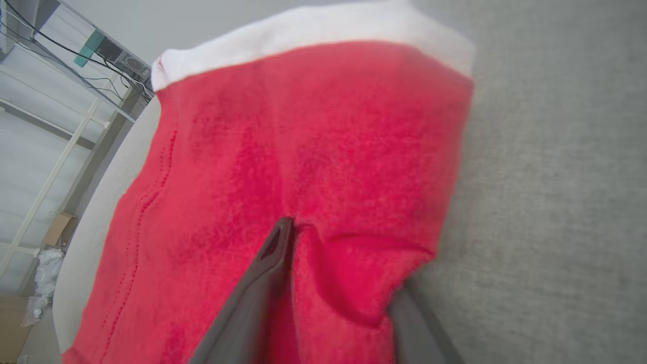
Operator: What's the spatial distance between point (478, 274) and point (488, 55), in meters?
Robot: ~0.09 meters
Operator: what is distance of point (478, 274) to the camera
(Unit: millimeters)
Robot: About 75 millimeters.
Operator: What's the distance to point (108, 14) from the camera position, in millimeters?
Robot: It's about 718 millimeters away.
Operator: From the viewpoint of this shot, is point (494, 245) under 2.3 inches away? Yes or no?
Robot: No.
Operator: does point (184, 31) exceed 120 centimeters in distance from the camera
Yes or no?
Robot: No.
